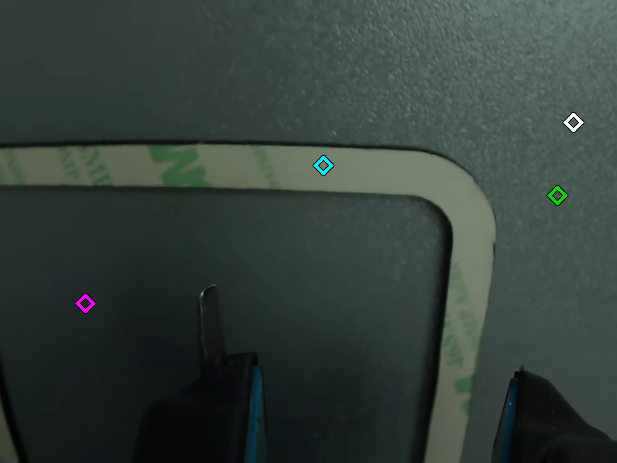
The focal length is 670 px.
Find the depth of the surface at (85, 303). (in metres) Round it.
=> The depth is 0.18 m.
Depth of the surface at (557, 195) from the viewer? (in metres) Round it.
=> It's roughly 0.16 m from the lens.
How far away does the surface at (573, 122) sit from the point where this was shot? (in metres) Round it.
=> Roughly 0.16 m.
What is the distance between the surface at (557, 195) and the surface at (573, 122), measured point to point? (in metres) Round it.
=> They're about 0.02 m apart.
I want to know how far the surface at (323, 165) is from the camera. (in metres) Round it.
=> About 0.16 m.
